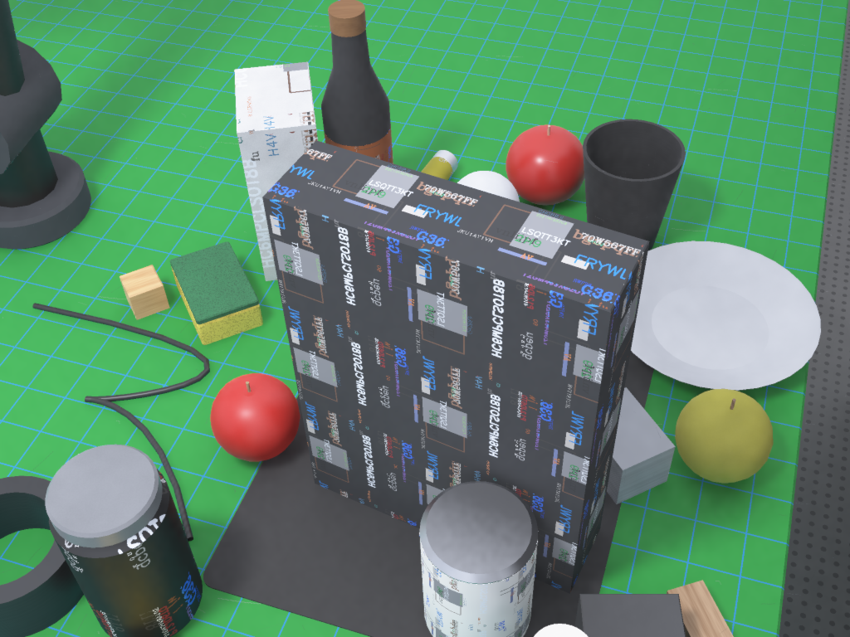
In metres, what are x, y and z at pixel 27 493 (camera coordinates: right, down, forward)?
(-0.287, 0.127, 0.755)

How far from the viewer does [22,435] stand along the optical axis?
2.793ft

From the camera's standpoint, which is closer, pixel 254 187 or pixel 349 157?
pixel 349 157

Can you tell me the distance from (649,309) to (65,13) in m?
0.844

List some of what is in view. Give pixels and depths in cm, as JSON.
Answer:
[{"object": "cube", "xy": [144, 292], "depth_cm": 92.0}]

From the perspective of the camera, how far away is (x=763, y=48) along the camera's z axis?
121.1 centimetres

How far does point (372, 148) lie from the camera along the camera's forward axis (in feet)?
3.019

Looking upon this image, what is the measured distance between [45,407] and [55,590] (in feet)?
0.658

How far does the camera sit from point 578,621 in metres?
0.697

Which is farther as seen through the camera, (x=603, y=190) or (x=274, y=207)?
(x=603, y=190)

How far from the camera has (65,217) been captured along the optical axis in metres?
1.005

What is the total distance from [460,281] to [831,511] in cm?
144.2

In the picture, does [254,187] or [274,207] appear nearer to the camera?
[274,207]

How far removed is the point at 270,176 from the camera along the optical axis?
2.890ft

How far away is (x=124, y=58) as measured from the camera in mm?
1235

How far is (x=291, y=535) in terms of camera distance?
77.8cm

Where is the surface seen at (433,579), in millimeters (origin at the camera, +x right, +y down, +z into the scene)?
(5, 163, 651)

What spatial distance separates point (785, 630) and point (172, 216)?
3.871ft
